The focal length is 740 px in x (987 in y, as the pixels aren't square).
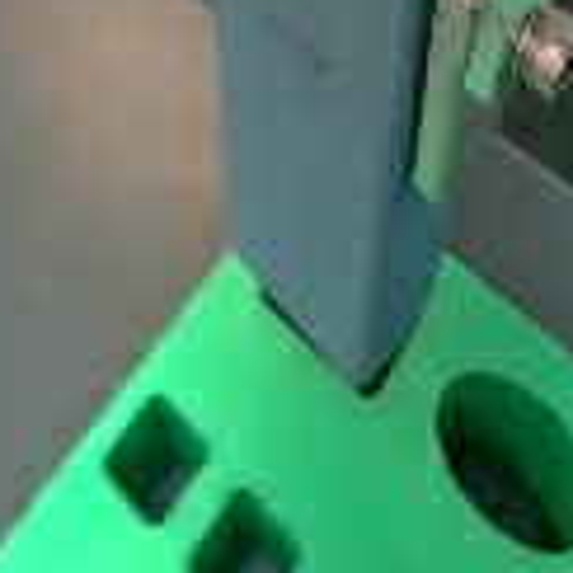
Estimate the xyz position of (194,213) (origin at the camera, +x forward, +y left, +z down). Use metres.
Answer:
(0.342, 0.042, -0.026)

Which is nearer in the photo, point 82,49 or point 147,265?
point 147,265

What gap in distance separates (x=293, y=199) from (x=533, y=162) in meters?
0.218

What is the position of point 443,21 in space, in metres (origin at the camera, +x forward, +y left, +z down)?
(0.111, -0.024, -0.031)

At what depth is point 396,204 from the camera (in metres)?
0.147

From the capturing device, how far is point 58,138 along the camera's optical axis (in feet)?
1.190

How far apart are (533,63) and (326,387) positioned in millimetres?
155

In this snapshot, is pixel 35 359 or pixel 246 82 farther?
pixel 35 359

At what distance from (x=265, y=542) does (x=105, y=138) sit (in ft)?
0.577

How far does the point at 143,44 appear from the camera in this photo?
386mm

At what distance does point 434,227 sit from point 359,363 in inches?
1.31

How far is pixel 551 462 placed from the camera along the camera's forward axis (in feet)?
0.859

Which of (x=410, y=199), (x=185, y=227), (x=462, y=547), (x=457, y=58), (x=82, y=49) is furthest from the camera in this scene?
(x=82, y=49)

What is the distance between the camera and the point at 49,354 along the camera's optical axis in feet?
1.037

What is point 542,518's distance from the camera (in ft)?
0.923

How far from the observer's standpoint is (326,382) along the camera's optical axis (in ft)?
0.830

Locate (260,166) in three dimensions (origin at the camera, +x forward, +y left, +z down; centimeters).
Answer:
(17.1, 0.6, -2.1)

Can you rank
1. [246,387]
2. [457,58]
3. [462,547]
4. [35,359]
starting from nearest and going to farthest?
[457,58] → [462,547] → [246,387] → [35,359]

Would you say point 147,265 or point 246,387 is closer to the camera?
point 246,387

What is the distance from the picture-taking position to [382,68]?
12.3 cm

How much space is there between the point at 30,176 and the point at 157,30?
0.091 meters

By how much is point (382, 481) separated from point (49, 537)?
0.346ft

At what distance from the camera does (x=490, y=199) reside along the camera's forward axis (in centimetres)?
34.1
